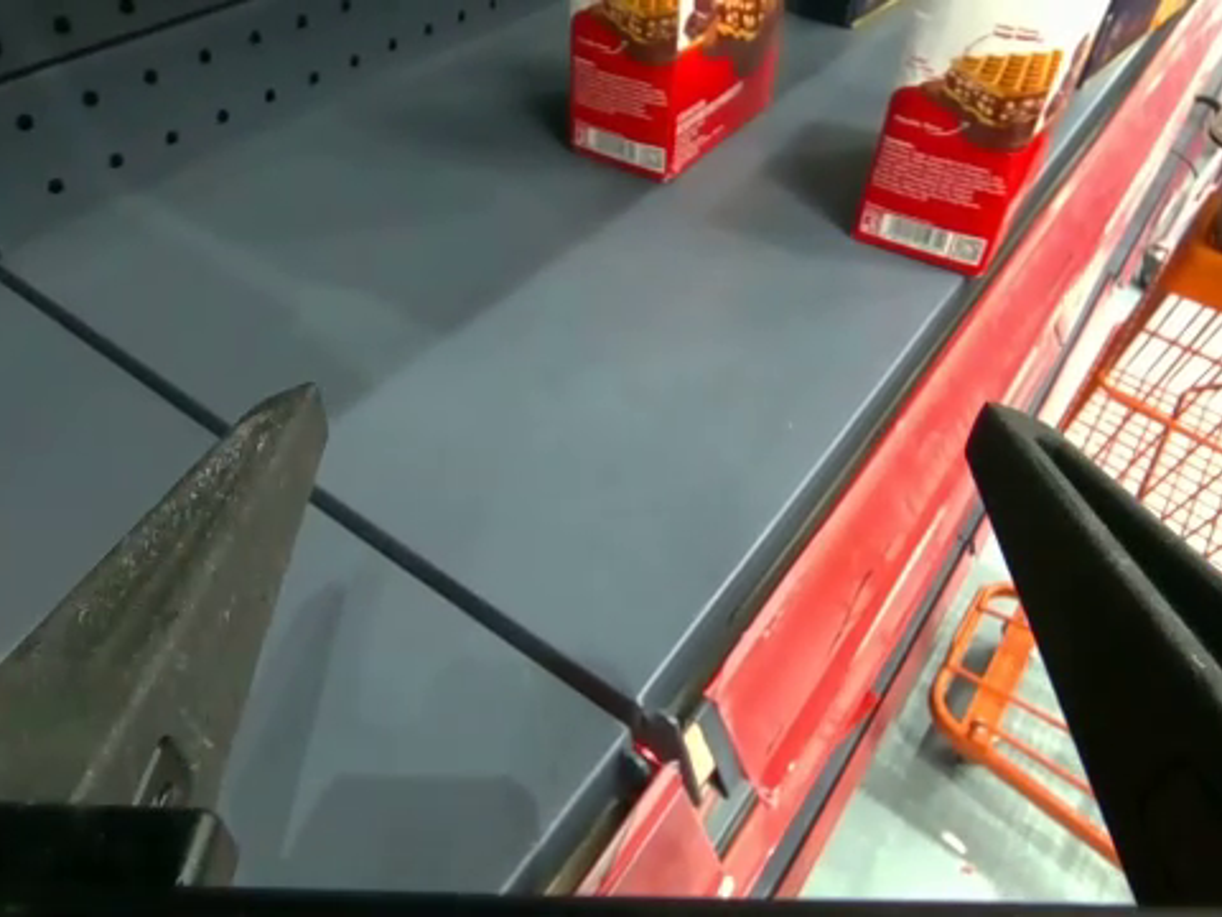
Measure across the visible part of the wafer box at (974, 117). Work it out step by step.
Actual size ≈ 5.1 cm
Edge pixels: (896, 92), (1046, 140)
Apparent size = √((1046 - 896)² + (140 - 92)²) = 157 px
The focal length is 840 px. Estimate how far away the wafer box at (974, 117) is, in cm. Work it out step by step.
Distance from the camera = focal length × actual size / apparent size = 840 × 5.1 / 157 = 27.3 cm
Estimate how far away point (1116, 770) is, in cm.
9.0
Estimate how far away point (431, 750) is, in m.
0.170
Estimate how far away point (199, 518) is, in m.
0.094
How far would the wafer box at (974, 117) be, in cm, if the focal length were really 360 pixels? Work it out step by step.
Distance from the camera = focal length × actual size / apparent size = 360 × 5.1 / 157 = 11.7 cm
